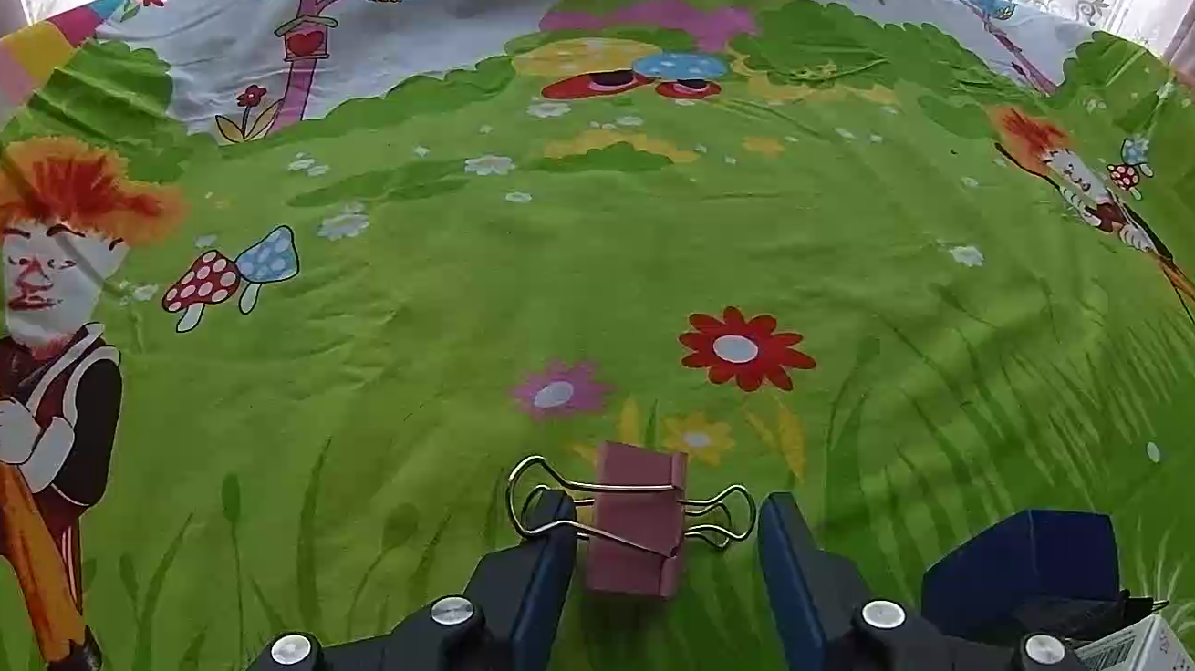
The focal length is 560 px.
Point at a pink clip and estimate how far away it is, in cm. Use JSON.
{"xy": [651, 519], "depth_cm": 11.6}
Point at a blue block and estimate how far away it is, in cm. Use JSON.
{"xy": [1036, 552], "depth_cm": 9.1}
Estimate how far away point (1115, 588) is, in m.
0.085
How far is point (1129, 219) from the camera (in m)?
0.299
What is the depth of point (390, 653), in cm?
6.5
